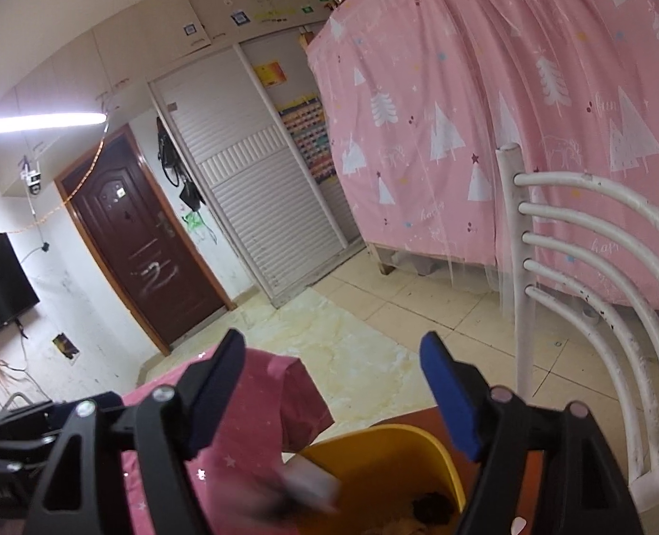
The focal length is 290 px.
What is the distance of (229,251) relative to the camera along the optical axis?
260.5cm

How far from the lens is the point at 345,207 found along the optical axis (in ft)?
7.826

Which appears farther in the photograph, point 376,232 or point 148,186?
point 148,186

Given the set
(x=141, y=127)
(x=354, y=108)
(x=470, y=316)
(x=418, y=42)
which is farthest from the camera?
(x=141, y=127)

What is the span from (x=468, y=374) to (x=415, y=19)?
1.252 meters

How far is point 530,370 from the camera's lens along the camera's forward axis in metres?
0.363

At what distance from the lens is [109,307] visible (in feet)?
7.117

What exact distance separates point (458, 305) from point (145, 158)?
265.1 cm

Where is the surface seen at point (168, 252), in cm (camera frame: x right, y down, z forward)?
(-149.2, -13.3, 242.4)

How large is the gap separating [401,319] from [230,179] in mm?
1467

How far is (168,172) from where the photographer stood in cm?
195.1

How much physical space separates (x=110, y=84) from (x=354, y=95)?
1.749 meters

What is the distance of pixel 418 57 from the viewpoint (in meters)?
0.905

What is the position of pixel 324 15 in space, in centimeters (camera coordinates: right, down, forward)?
(-5.8, -229.5, 193.1)

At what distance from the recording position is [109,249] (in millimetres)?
2154

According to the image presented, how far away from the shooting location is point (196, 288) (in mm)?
2574

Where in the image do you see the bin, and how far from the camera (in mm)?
(426, 445), 259 mm

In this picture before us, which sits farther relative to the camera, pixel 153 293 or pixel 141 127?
pixel 153 293

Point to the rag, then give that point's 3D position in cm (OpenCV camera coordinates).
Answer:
(300, 488), at (-3.2, 24.1, 25.3)
